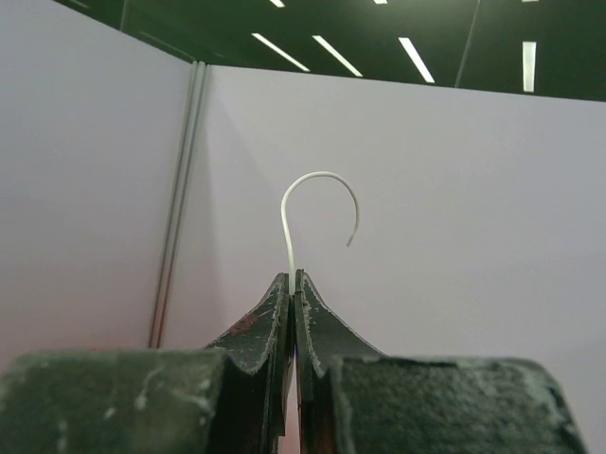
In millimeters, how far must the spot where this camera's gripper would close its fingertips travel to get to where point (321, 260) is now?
608

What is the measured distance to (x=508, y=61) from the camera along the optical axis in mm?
2752

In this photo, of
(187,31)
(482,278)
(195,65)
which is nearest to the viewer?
(482,278)

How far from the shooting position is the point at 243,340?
8.2cm

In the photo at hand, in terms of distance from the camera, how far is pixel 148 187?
87.9 cm

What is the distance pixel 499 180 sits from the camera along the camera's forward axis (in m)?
0.58

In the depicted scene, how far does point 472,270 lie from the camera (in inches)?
23.74

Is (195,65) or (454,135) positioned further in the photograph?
(195,65)

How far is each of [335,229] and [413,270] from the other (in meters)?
0.17

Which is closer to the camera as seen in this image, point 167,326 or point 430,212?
point 430,212

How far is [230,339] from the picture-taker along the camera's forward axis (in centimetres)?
8.4

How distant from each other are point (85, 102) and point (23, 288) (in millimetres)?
379

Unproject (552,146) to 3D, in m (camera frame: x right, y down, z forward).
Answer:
(0.366, -0.123, 0.537)

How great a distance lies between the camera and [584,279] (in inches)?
20.56

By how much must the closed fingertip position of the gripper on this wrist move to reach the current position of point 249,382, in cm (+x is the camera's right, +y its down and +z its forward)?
(-0.2, -0.3, -10.7)

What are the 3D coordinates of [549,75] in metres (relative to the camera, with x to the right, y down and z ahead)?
(1.876, -1.179, 2.786)

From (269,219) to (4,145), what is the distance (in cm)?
49.2

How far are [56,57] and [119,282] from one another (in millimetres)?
491

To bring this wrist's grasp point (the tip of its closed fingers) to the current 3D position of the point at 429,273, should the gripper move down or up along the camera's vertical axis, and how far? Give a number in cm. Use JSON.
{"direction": "down", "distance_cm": 5.6}

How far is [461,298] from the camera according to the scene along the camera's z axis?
614 mm

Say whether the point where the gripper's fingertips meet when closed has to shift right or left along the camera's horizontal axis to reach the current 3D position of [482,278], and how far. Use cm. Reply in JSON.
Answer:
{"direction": "right", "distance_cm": 29.3}

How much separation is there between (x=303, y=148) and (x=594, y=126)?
0.48 meters

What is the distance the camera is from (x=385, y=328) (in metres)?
0.69

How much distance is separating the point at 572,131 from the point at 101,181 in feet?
2.79

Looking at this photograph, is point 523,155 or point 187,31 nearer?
point 523,155

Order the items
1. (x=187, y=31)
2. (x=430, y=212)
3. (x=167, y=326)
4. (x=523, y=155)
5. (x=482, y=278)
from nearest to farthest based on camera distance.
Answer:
1. (x=523, y=155)
2. (x=482, y=278)
3. (x=430, y=212)
4. (x=167, y=326)
5. (x=187, y=31)

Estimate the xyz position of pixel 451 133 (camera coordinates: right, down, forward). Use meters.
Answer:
(0.246, -0.160, 0.613)
